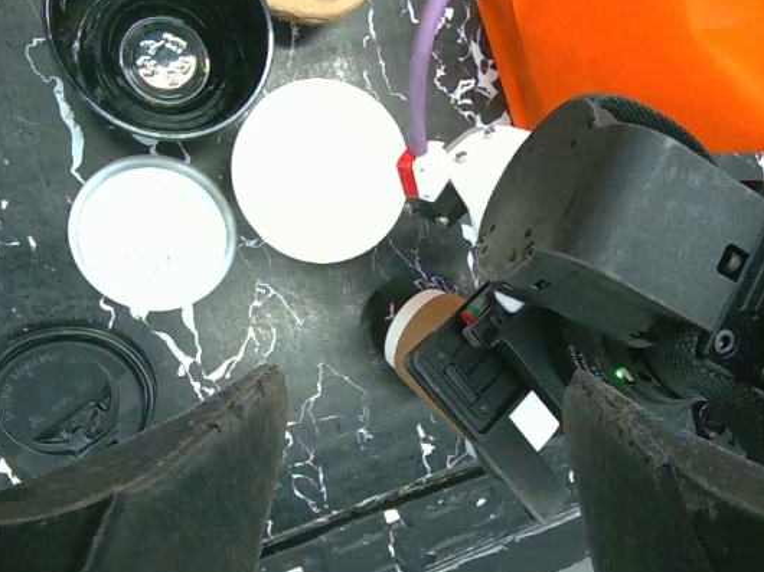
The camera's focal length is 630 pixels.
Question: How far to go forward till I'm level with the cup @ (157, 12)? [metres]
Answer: 0.244 m

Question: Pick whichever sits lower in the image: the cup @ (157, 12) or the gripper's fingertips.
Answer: the gripper's fingertips

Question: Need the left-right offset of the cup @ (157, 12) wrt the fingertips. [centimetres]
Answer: left 14.4 cm

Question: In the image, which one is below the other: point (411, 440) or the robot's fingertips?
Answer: point (411, 440)

